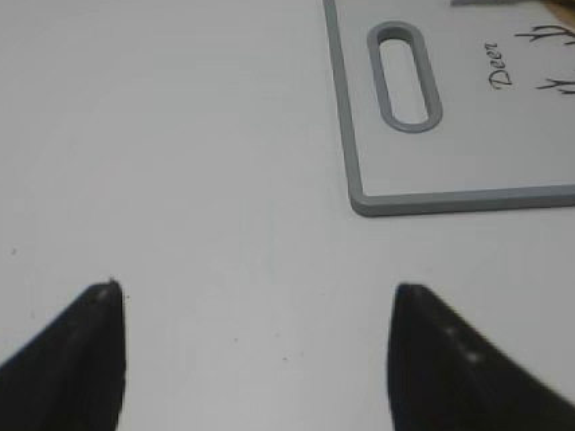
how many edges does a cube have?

a cube has twelve edges.

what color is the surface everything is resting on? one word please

white

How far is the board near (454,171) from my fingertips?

~315mm

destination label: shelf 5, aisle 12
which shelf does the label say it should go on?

it should go on shelf 5.

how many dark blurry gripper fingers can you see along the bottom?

there are two dark gripper fingers.

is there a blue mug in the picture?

no, there's no blue mug in view.

